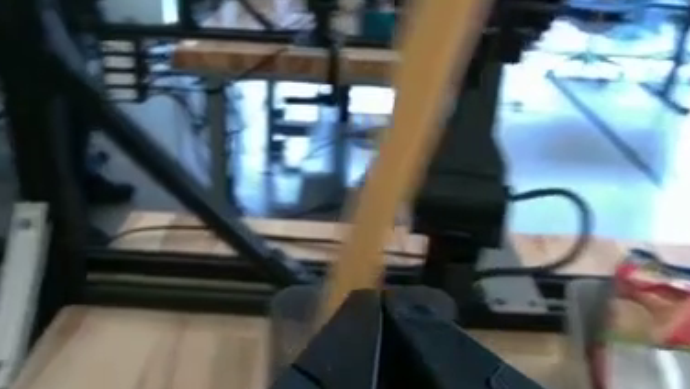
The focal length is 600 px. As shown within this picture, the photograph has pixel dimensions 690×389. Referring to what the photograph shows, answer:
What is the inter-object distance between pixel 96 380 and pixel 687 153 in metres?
3.637

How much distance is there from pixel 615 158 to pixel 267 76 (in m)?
2.396

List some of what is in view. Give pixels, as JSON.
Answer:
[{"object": "pale wooden handle", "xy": [395, 169]}]

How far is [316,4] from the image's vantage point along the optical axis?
5.361 ft

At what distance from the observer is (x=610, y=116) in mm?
3959

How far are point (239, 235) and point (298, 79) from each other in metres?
1.130

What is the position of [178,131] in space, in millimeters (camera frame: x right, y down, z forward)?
(-486, -184, 1748)

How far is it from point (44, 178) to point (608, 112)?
13.337ft

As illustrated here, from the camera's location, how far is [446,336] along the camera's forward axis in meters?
0.085

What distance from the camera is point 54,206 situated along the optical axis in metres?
0.504

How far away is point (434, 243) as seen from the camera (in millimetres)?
519

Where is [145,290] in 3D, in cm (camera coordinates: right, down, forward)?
(-18.6, 9.0, 55.0)

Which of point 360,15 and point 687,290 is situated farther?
point 360,15

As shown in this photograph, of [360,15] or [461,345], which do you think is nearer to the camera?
[461,345]

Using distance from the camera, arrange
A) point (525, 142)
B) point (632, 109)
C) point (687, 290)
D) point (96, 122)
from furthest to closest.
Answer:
point (632, 109) → point (525, 142) → point (96, 122) → point (687, 290)

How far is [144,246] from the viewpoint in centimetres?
63.8

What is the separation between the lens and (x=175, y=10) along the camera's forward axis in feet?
5.580

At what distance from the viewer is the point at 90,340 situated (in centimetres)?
50.6
